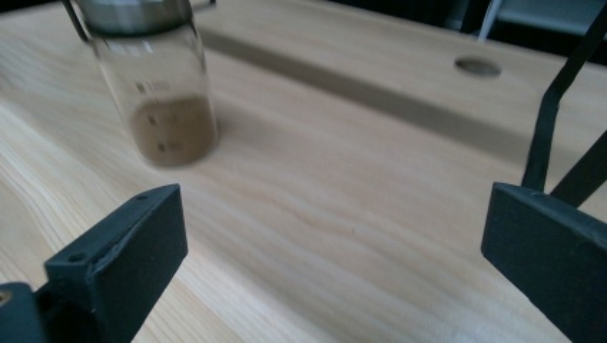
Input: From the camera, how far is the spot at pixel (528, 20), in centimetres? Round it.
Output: 148 centimetres.
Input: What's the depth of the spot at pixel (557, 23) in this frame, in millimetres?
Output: About 1440 millimetres from the camera.
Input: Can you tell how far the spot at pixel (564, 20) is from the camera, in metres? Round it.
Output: About 1.43 metres.
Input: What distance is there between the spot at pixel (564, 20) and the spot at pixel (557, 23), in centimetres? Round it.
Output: That's roughly 3 centimetres.
